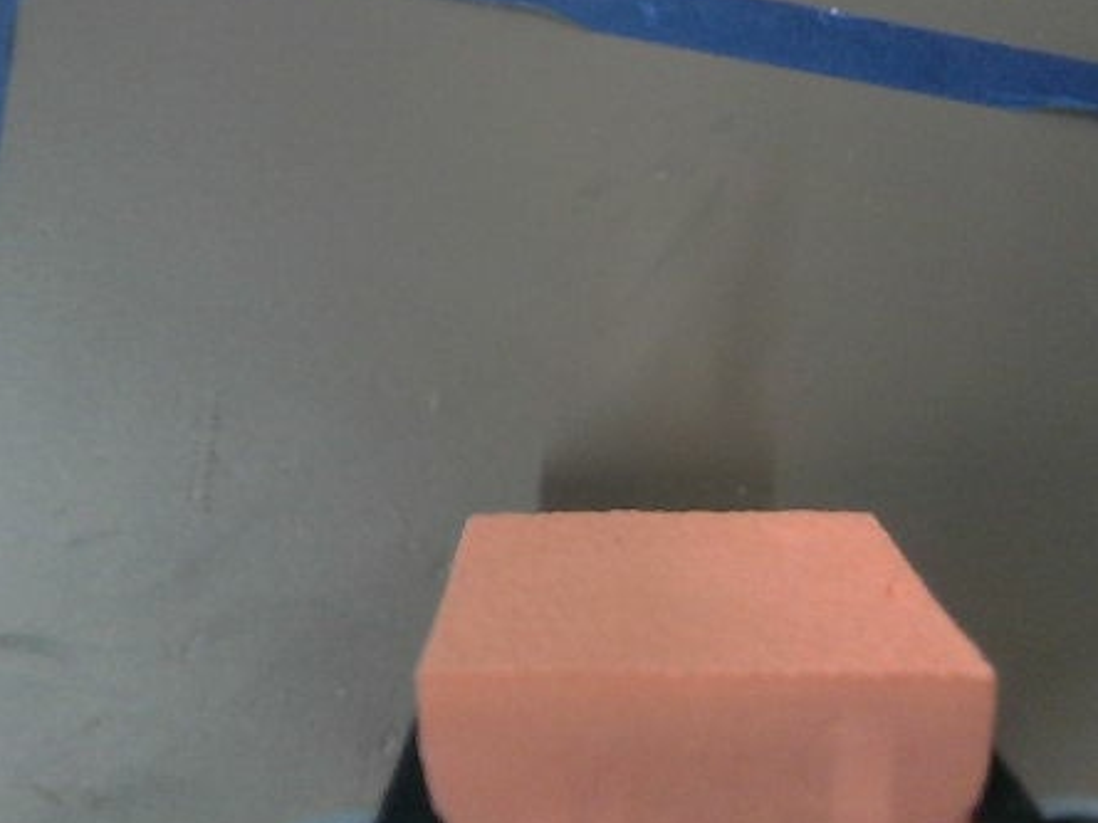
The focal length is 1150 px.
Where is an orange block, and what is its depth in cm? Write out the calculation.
Location: (720, 715)
Edges: (419, 713), (992, 713)
Size in the image = 992 − 419 = 573 px
Actual size ≈ 6.2 cm
Depth = focal length × actual size ÷ size in the image = 1150 × 6.2 ÷ 573 = 12.4 cm
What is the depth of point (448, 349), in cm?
18.4
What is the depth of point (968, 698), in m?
0.12
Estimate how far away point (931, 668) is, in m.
0.12
